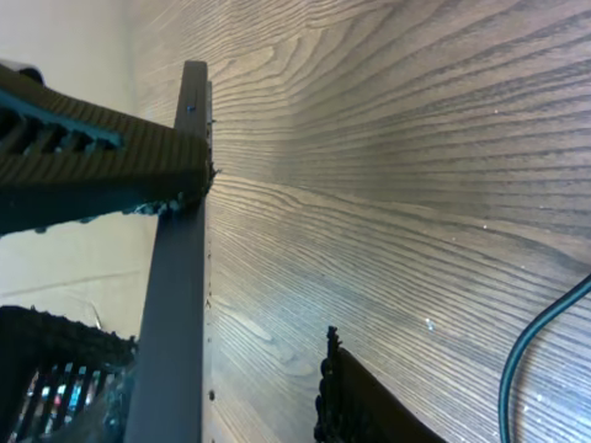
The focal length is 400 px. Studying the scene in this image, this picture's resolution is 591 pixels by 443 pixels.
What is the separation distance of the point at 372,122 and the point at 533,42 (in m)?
0.10

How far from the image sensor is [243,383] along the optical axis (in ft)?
1.62

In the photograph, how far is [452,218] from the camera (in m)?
0.24

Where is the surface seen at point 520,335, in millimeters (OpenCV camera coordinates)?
(107, 55, 203)

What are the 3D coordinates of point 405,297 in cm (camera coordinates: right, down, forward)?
(7.1, 4.9, 27.0)

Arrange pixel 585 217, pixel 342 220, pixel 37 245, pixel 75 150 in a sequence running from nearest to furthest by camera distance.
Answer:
1. pixel 75 150
2. pixel 585 217
3. pixel 342 220
4. pixel 37 245

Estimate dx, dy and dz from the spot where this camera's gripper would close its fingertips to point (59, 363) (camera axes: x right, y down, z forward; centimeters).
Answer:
(-6.7, 1.2, 2.8)

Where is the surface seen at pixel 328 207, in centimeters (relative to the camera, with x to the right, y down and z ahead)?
(2.5, -1.1, 32.0)

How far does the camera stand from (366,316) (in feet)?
0.99

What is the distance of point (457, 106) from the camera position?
22.4 centimetres

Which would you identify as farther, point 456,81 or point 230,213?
point 230,213

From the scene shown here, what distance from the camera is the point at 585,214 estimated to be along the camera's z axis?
7.29 inches

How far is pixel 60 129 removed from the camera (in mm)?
68

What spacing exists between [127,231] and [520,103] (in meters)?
0.74

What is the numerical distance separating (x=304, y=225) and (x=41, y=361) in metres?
0.25

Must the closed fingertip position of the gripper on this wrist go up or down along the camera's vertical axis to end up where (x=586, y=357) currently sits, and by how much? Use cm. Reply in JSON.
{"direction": "down", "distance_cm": 2.7}

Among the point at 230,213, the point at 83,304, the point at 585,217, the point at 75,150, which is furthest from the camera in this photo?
the point at 83,304

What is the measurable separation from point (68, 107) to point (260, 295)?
0.37m

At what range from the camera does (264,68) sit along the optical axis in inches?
14.34

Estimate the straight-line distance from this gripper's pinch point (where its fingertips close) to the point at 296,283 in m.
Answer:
0.28

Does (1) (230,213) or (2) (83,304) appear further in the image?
(2) (83,304)

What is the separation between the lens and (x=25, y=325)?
12.7 centimetres

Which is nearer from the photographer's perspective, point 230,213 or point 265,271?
point 265,271

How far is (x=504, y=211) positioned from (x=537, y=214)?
1.5 centimetres

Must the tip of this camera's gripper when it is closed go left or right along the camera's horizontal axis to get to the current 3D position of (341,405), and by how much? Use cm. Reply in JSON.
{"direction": "right", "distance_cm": 1.9}

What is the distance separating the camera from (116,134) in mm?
67

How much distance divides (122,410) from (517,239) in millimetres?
203
